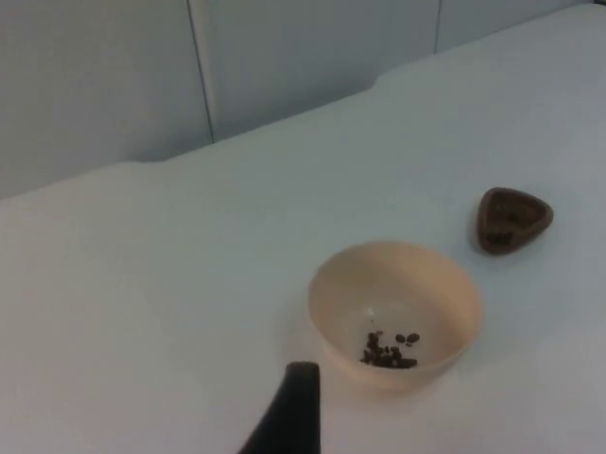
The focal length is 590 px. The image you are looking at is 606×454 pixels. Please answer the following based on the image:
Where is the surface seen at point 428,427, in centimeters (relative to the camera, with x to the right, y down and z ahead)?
(10.2, 16.3, 48.4)

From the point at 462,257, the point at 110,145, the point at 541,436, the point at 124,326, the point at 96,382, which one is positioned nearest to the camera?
the point at 541,436

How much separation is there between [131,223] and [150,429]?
0.269 m

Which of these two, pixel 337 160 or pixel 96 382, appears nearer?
pixel 96 382

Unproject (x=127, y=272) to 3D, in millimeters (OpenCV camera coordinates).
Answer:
(-183, 48, 627)

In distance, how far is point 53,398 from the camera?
1.687ft

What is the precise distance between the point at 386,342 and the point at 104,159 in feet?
1.435

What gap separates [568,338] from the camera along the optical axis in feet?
1.788

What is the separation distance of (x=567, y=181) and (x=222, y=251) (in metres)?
0.417

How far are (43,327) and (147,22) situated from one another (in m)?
0.355

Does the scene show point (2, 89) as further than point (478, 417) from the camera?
Yes

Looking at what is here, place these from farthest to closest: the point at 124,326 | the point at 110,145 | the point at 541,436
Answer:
the point at 110,145 > the point at 124,326 > the point at 541,436

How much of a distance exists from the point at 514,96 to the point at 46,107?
62.4cm

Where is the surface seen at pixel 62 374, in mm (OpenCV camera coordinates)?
(-213, 131, 532)

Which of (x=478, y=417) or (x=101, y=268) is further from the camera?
(x=101, y=268)

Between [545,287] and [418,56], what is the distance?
499 mm

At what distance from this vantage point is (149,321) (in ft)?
1.889

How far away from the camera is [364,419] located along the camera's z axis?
491 millimetres

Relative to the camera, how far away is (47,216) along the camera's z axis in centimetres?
69.9

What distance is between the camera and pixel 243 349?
1.795 feet

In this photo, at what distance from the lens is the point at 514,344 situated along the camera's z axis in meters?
0.542

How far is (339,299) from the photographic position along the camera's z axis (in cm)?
55.2

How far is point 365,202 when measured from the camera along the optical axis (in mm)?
700
